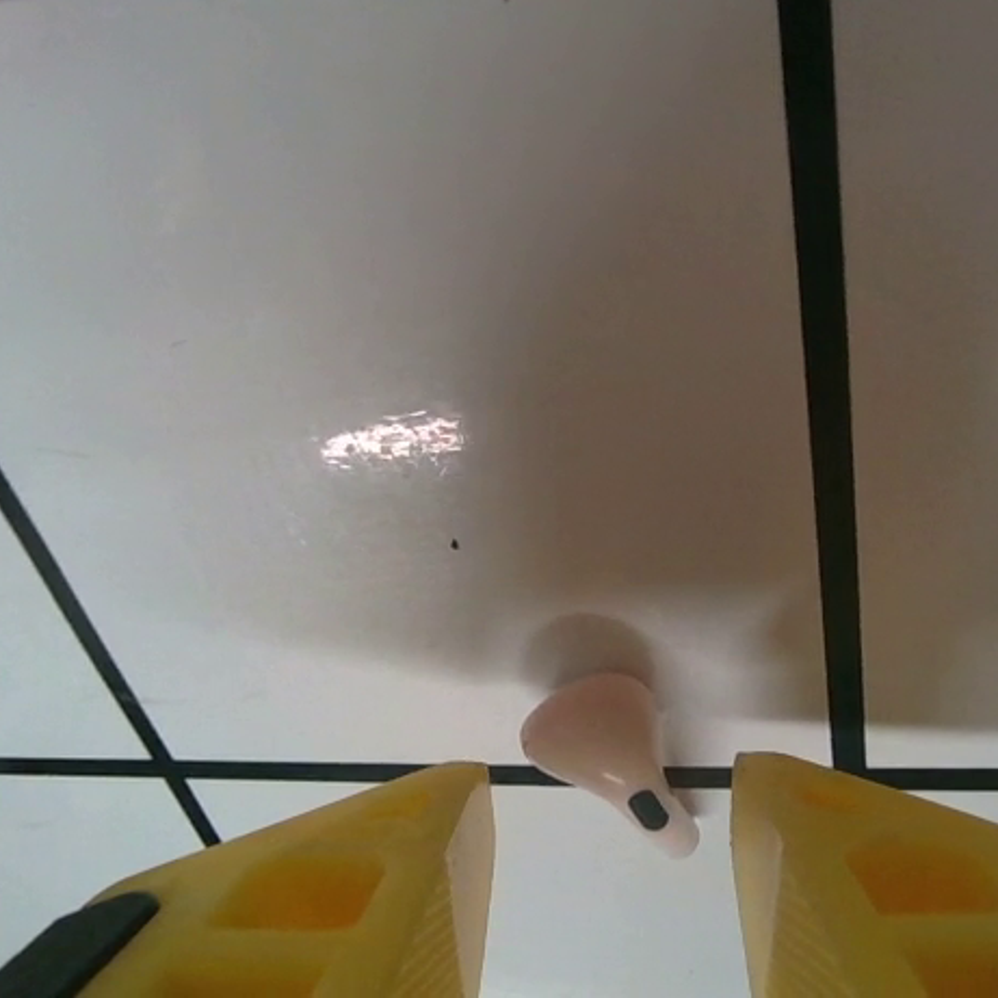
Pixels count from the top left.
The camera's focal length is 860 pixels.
(1) A horizontal line sweeps up the photo from the bottom edge. Which of the earbud at 594,732 or the tile at 366,338 does it touch first?
1. the tile
2. the earbud
Solution: 2
(2) Facing the camera, which way do I nudge the earbud at 594,732 so it gets nearer the tile at 366,338, my left or right?
1. left
2. right
Solution: 2
(3) When the tile at 366,338 and the earbud at 594,732 are slid together sideways, which edge of the tile at 366,338 makes contact, right or left?
1. left
2. right
Solution: 2
